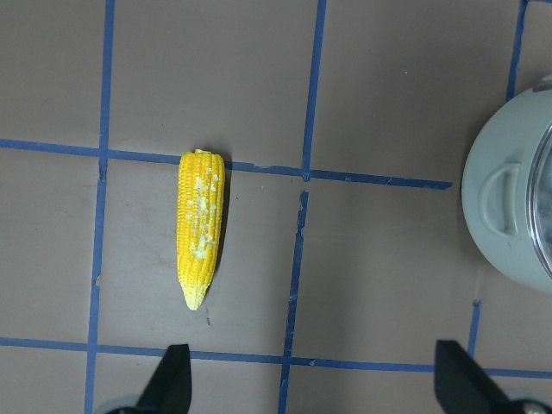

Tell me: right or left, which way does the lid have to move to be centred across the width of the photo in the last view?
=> left
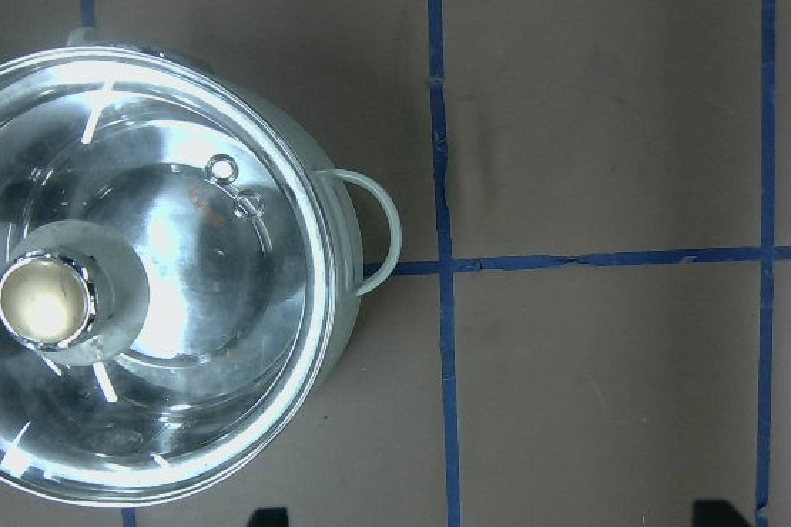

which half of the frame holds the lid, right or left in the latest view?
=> left
